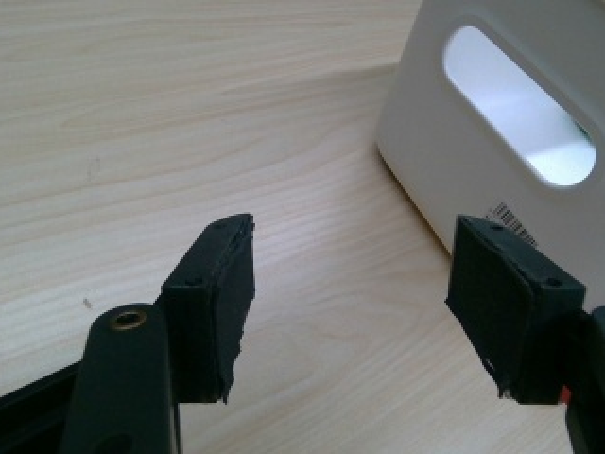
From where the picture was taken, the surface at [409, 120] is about 8.9 inches away.
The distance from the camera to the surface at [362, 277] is 8.8 inches.
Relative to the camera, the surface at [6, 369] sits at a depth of 6.7 inches.
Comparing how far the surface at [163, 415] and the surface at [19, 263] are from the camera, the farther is the surface at [19, 263].
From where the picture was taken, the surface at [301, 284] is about 8.4 inches away.
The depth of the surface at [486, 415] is 7.6 inches.
